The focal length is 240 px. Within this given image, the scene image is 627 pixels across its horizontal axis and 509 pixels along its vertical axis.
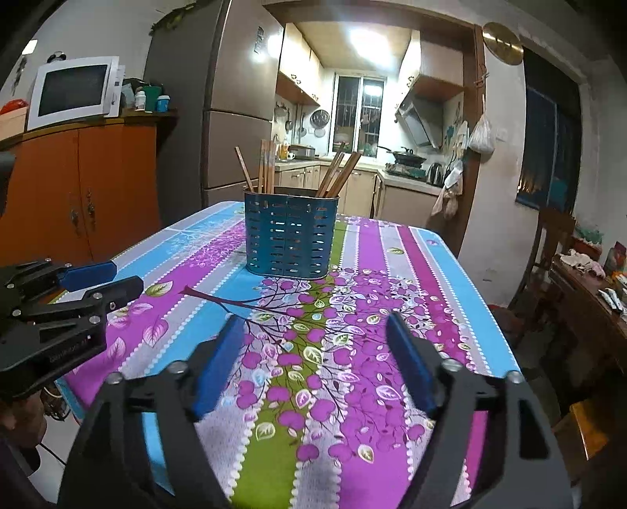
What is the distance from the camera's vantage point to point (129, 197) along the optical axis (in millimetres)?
758

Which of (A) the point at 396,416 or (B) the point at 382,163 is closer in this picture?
(A) the point at 396,416

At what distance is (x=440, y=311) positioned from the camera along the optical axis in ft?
1.158

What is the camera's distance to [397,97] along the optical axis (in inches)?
110.72

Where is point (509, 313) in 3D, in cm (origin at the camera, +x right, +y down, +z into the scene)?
(142.9, 40.5, 130.3)

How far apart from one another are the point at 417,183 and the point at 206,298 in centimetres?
182.0

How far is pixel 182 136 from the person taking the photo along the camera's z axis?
2.831ft

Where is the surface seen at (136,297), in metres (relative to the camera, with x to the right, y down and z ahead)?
(-0.135, 0.029, 0.143)

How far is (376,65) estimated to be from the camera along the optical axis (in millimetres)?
2431

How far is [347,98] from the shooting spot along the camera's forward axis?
10.093 ft

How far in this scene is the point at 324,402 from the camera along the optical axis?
0.205 m

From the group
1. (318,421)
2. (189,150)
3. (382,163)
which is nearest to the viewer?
(318,421)

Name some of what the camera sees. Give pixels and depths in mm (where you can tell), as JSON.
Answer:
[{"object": "white microwave", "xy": [75, 92]}, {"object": "cluttered side table", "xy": [588, 290]}, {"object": "blue perforated utensil holder", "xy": [289, 239], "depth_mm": 379}, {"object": "flowered tablecloth", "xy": [391, 274], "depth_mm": 452}]

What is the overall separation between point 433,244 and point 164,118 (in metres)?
1.173

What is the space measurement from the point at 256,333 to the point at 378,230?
0.510 meters

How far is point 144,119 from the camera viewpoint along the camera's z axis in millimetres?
687

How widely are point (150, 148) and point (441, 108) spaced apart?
7.859 ft

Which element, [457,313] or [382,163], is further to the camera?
[382,163]
